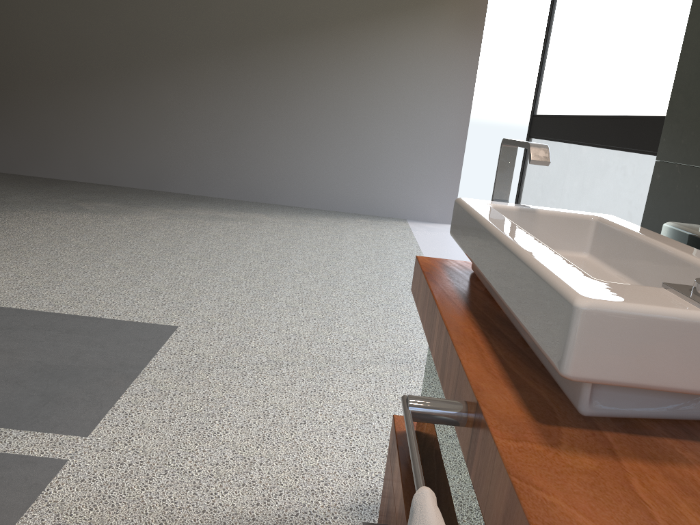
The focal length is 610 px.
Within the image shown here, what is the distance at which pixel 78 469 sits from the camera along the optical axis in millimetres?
1622

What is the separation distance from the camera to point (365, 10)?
229 inches

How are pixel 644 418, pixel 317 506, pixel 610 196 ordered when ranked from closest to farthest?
pixel 644 418 → pixel 317 506 → pixel 610 196

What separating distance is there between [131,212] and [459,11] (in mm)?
3569

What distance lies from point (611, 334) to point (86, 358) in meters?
2.11

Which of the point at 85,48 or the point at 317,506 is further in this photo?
the point at 85,48

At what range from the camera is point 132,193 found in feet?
19.4

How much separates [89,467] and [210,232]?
3.11 meters

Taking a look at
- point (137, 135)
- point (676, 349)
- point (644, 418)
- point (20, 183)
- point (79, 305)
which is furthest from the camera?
point (137, 135)

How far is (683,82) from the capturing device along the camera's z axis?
1203 mm

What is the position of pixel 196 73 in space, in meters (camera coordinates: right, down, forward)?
(-1.51, -1.80, 5.96)

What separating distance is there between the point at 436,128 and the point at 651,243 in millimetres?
5204

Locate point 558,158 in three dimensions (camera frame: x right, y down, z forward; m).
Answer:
(1.41, -0.66, 4.10)

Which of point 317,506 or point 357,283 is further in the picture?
point 357,283

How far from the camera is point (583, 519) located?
1.62 ft

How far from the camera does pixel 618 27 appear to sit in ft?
12.0

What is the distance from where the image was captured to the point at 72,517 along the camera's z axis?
56.8 inches

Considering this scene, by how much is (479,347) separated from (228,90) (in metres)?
5.61

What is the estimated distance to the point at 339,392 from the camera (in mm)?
2241

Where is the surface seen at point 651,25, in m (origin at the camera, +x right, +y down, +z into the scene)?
(1.67, -1.28, 3.37)

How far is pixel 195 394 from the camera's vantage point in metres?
2.10

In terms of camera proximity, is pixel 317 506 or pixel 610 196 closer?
pixel 317 506

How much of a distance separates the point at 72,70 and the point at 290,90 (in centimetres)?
215
